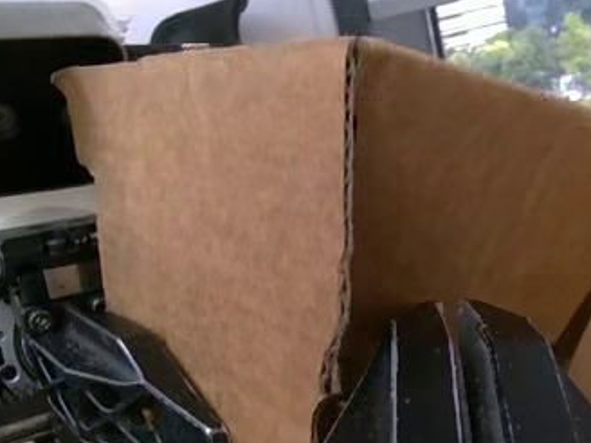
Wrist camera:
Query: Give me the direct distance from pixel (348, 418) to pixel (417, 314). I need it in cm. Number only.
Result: 2.3
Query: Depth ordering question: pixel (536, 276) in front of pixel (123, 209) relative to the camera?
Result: yes
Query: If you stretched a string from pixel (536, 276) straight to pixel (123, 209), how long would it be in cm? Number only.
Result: 8.2
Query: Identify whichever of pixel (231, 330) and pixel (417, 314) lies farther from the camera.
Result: pixel (231, 330)
